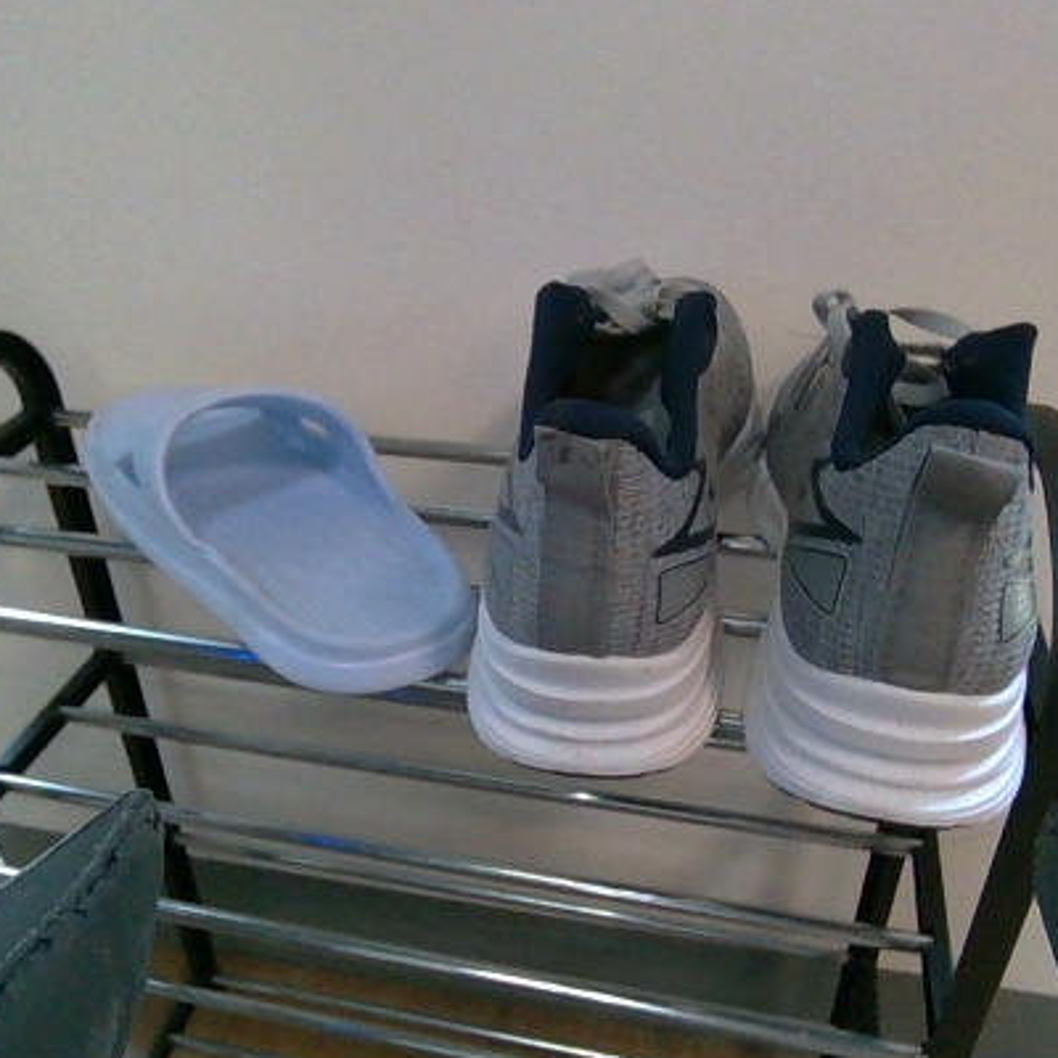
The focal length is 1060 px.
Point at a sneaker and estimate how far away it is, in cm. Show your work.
Position in the image: (593, 678)
Edge pixels: (500, 501), (712, 535)
Size in the image = sqrt((712 - 500)^2 + (535 - 501)^2) = 215 px
Actual size ≈ 6.4 cm
Depth = focal length * actual size / size in the image = 1060 * 6.4 / 215 = 31.6 cm
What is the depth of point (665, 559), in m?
0.303
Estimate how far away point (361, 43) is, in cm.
47.8
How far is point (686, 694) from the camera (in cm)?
32.6
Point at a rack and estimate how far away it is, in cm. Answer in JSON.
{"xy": [469, 1027], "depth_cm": 83.0}
